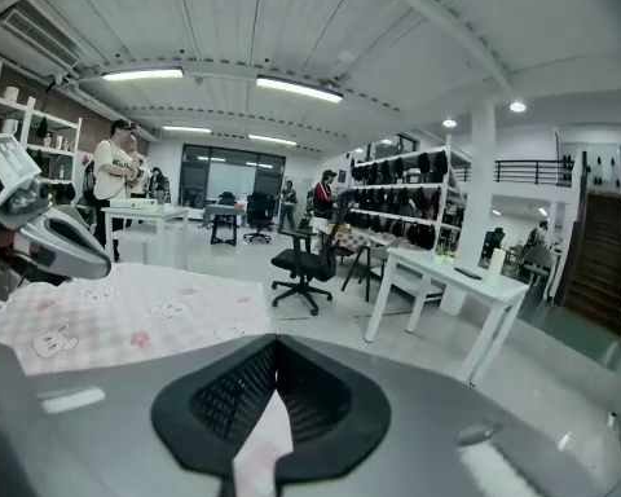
distance camera to the surface at (383,303) - 1.40 metres
the surface at (448,298) distance from viewpoint - 2.18 metres
camera range to the surface at (412,92) - 2.23 metres
the surface at (215,165) observed depth - 4.34 metres
